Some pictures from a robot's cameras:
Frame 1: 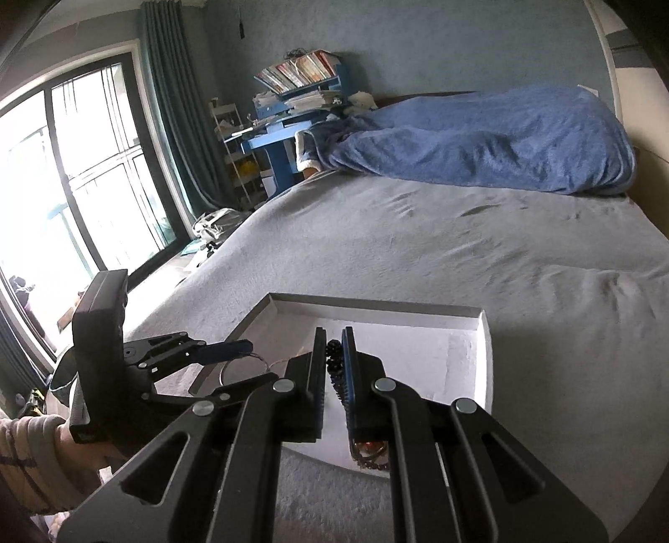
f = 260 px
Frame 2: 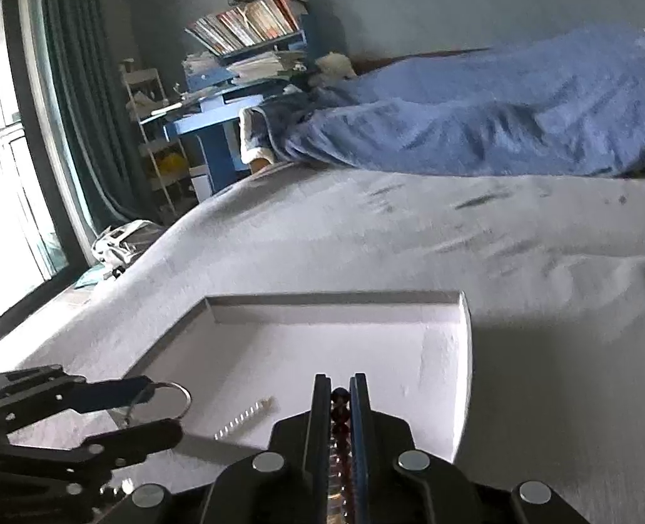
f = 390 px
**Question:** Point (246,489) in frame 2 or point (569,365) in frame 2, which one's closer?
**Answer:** Point (246,489) in frame 2

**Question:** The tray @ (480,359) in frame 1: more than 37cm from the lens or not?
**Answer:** Nope

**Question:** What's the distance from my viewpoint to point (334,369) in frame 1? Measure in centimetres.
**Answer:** About 11.0cm

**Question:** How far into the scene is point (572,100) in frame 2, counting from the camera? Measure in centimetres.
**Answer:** About 77.7cm

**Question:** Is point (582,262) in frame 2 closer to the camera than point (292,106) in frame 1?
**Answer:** Yep

